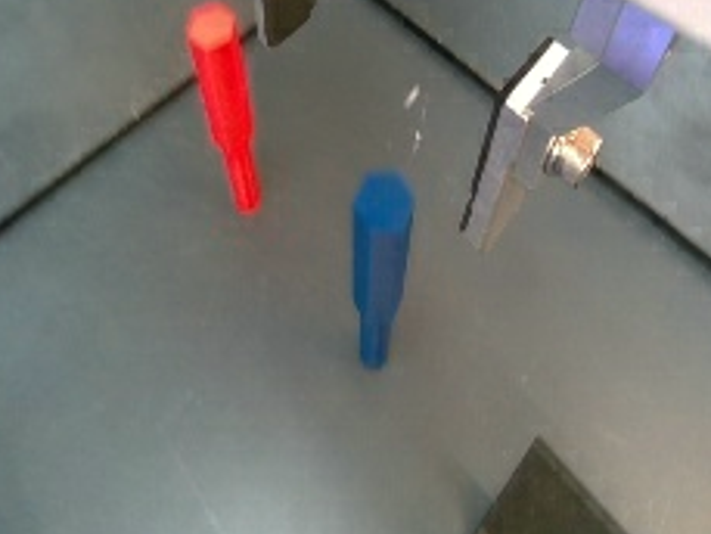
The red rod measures 2cm across.
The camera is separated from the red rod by 24cm.
